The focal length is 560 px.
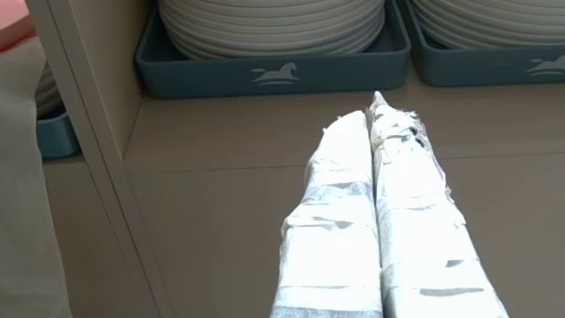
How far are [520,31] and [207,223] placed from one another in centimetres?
34.7

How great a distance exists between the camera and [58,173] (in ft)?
1.623

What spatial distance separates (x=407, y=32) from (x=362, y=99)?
0.080 m

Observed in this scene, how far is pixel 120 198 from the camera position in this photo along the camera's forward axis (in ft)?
1.687

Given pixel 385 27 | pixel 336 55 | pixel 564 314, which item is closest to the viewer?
pixel 336 55

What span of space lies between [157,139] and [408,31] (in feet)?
0.898

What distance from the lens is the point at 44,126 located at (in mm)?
469

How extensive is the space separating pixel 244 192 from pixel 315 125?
0.089 meters

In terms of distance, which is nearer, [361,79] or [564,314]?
[361,79]

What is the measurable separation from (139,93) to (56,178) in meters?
0.107

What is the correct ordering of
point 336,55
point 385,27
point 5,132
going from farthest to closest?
point 385,27
point 336,55
point 5,132

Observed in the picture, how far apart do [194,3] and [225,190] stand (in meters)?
0.171

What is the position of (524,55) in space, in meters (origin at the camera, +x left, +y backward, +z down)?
(-0.227, -0.505, -0.097)

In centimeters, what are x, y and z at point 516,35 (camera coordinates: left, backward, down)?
(-22.1, -50.8, -11.7)

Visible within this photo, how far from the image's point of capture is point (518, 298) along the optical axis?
0.623m

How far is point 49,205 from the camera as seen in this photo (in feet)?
1.662

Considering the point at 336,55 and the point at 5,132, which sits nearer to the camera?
the point at 5,132

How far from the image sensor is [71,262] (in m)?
0.576

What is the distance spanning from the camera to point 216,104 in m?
0.535

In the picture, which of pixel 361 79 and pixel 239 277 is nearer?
pixel 361 79

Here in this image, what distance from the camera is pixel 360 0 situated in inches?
20.51

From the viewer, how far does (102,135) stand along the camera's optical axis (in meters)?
0.469

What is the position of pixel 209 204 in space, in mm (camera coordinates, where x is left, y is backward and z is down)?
(67, -517, 41)
